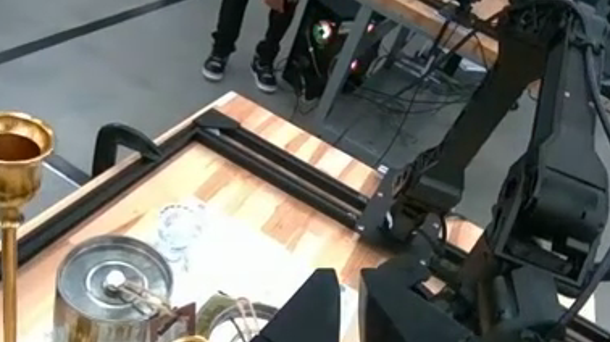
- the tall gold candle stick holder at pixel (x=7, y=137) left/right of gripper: Left.
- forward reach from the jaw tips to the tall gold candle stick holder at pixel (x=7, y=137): 4.2 in.
